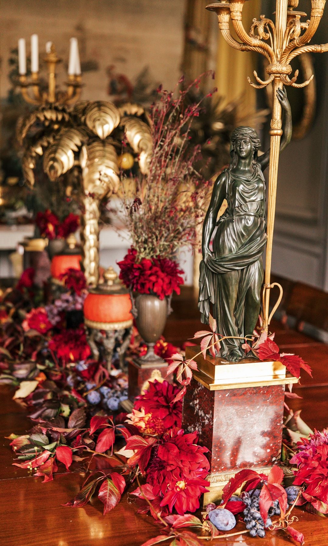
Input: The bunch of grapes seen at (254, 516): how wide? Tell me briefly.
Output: 0.06 meters or so.
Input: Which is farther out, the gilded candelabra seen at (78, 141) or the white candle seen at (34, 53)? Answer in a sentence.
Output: I'd go with the white candle.
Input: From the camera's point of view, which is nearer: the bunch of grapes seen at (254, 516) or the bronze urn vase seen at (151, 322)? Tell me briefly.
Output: The bunch of grapes, I think.
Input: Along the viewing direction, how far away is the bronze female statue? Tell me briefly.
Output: 1.34 meters or so.
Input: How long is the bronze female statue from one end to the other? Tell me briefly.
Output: around 0.43 meters
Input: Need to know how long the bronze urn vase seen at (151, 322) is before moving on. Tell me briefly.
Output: Approximately 0.13 meters.
